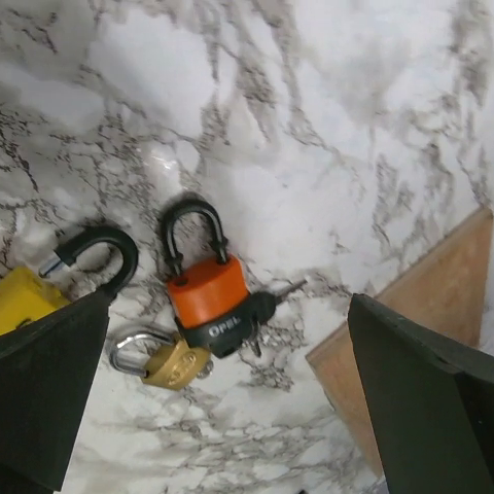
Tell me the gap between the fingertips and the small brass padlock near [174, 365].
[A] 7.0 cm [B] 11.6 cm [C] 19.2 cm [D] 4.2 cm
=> B
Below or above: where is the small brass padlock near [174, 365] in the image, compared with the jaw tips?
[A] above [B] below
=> B
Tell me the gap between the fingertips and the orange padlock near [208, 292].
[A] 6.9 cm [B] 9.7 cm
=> A
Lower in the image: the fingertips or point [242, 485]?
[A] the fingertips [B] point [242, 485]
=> B
